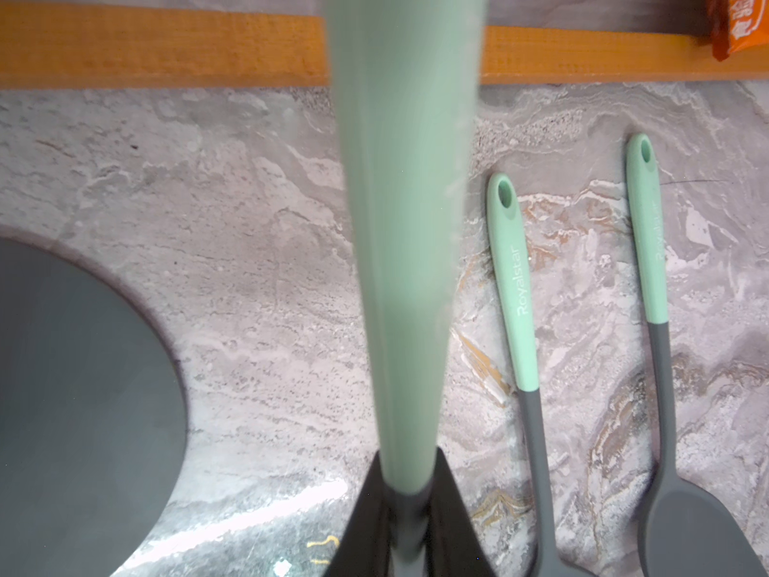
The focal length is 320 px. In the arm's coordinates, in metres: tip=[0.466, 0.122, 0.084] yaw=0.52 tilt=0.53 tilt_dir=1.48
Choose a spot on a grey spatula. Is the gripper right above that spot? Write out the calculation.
Grey spatula: at (691, 537)
Where the gripper would land: (362, 387)
Gap right in the image ≈ 0.232 m
Gap up in the image ≈ -0.120 m
Image right, in the arm's axes = (cos(yaw), sin(yaw)) = (cos(0.52), sin(0.52)) = (0.868, 0.497)
Image up, in the arm's axes = (-sin(yaw), cos(yaw)) = (-0.497, 0.868)
Move = gap right · image right + gap up · image up = 0.232 · (0.868, 0.497) + (-0.120) · (-0.497, 0.868) = (0.261, 0.011) m
Target = tip + move = (0.466, 0.122) + (0.261, 0.011) = (0.727, 0.133) m
Length of the move = √(0.261² + 0.011²) = 0.261 m
Lined up (within 0.02 m)? 0.261 ≥ 0.02, so no
